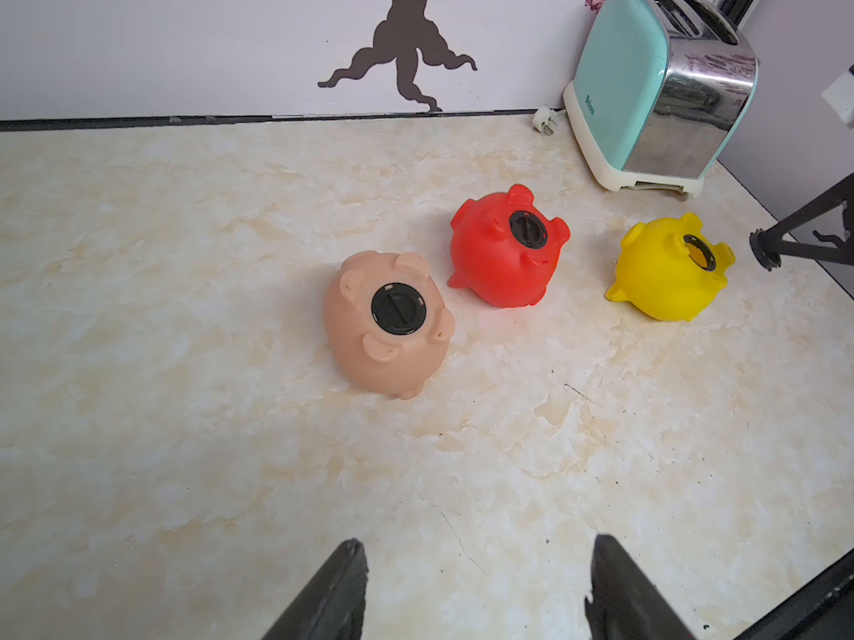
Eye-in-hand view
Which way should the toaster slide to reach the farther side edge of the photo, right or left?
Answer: left
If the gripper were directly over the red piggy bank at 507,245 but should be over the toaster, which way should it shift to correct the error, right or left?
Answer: right
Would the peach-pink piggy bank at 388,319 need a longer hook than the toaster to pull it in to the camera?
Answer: no
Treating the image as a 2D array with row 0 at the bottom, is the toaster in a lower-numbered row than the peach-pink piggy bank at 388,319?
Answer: no
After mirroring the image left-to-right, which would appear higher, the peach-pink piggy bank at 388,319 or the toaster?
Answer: the toaster
